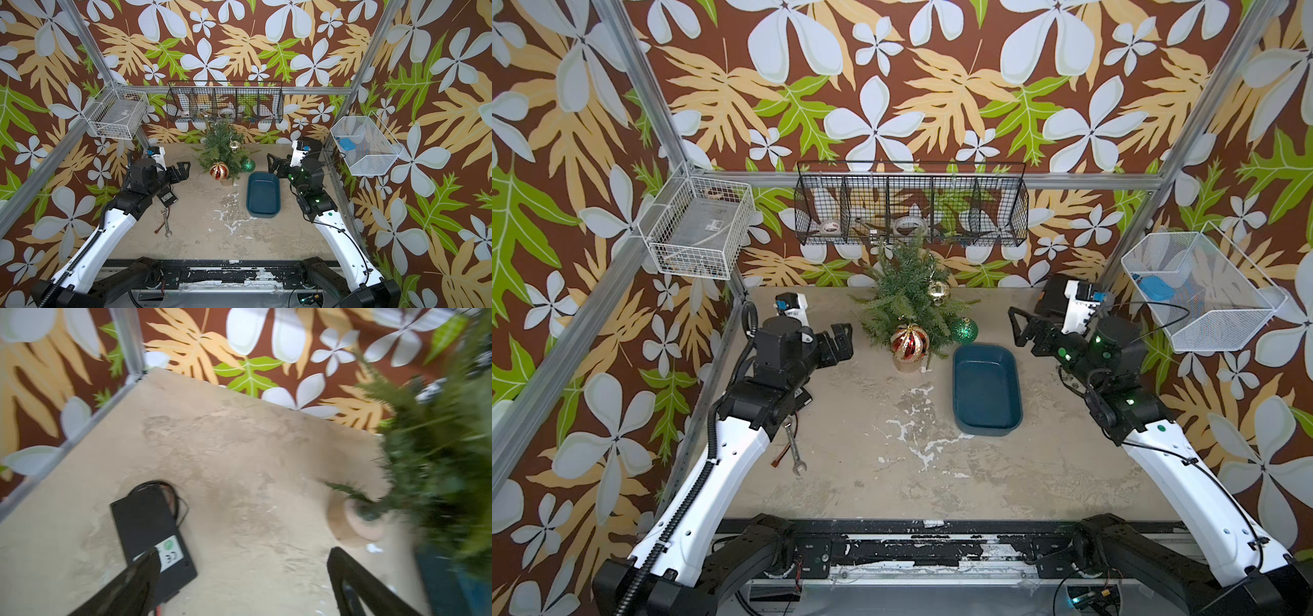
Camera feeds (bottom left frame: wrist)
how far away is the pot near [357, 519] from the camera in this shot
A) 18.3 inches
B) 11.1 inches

B

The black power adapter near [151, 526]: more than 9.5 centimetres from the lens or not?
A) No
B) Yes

B

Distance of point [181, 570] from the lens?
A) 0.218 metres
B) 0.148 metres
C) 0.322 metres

A

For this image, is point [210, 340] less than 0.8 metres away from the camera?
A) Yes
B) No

A

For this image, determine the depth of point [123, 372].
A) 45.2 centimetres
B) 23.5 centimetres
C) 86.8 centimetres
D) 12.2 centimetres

A

